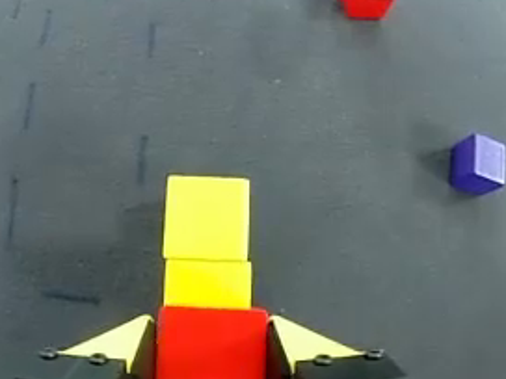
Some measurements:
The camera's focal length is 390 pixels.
With the top yellow cube at column 205, row 222 as the goal, is the required motion of the purple cube at column 479, row 156 to the left or to the right in the image?
=> left
To get to the purple cube at column 479, row 156, which way along the depth axis does the top yellow cube at column 205, row 222 move, closer to the camera or farther from it?
=> farther
Is the top yellow cube at column 205, row 222 wider than 60 mm in width? Answer yes or no.
=> No
Vertically in the image, from the purple cube at column 479, row 156 to the top yellow cube at column 205, row 222: up or down?
=> down
